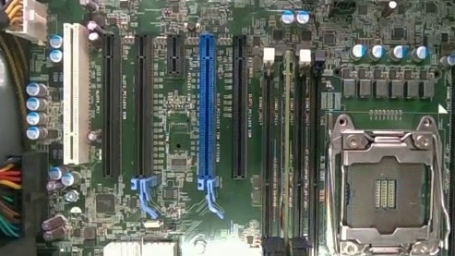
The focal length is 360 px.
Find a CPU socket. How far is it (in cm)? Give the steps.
Location: (387, 213)
Edges: (326, 193), (442, 192)
Size in pixels = √((442 − 326)² + (193 − 192)²) = 116 px
True size ≈ 7.7 cm
Distance = focal length × true size ÷ size in pixels = 360 × 7.7 ÷ 116 = 23.9 cm
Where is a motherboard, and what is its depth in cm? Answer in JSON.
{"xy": [214, 116], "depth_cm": 23.6}
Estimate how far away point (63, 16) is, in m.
0.233
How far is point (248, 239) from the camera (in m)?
0.239
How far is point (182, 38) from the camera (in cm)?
23.4
